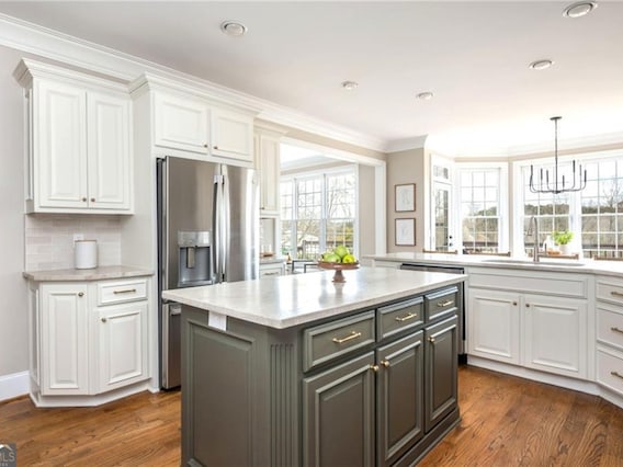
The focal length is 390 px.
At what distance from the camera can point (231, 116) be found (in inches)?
136

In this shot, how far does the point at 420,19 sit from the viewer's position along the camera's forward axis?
263 cm

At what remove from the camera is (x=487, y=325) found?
11.1 feet

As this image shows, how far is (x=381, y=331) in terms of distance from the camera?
1779 mm

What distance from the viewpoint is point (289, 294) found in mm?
1817

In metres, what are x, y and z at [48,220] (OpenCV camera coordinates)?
(-2.02, -0.10, 2.90)

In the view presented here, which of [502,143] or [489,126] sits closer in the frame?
[489,126]

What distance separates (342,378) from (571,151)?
6425 mm

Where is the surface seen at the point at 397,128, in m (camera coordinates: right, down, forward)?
(1.21, -1.48, 5.50)

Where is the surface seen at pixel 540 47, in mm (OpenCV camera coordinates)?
(1768, -1441, 3061)

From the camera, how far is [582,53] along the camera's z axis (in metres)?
3.17

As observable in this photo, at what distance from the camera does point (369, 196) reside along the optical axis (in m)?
6.64

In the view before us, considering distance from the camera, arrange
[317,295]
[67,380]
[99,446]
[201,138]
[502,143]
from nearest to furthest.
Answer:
[317,295] < [99,446] < [67,380] < [201,138] < [502,143]

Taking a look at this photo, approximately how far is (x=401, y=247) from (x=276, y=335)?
513 centimetres

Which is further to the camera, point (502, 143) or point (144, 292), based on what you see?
point (502, 143)

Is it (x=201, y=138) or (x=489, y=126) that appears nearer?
(x=201, y=138)

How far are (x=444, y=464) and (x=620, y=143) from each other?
597 cm

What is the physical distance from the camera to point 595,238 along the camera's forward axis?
605 cm

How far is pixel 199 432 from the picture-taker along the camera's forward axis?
5.68 ft

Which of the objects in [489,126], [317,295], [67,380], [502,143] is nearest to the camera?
[317,295]

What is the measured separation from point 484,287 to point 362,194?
11.8 feet

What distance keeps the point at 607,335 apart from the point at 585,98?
2.77m

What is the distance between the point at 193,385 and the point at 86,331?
1.30 m
